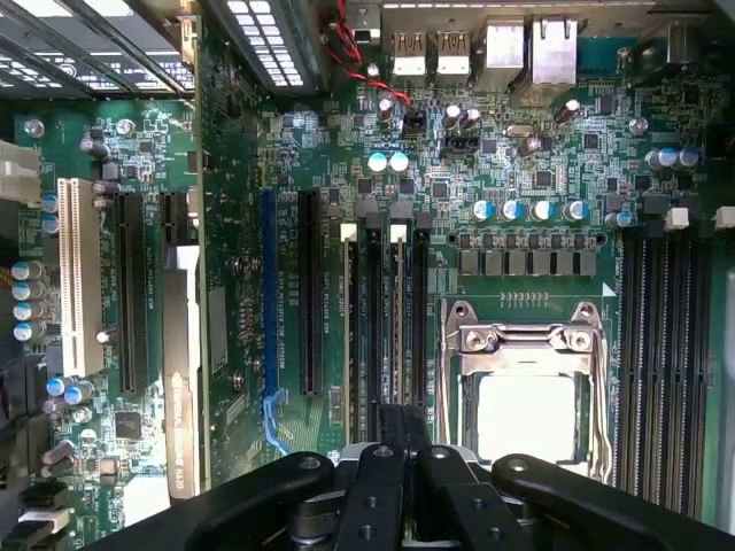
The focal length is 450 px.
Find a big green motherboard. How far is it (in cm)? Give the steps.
Pixel: (373, 251)
Endpoints: (45, 289), (726, 263)
Size in pixels = sqrt((726 - 45)^2 + (289 - 263)^2) = 681 px
Physical size ≈ 31.0 cm
Depth = focal length * physical size / size in pixels = 450 * 31.0 / 681 = 20.5 cm
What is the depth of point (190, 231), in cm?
20.4
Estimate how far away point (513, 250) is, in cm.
19.8
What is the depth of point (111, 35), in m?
0.146
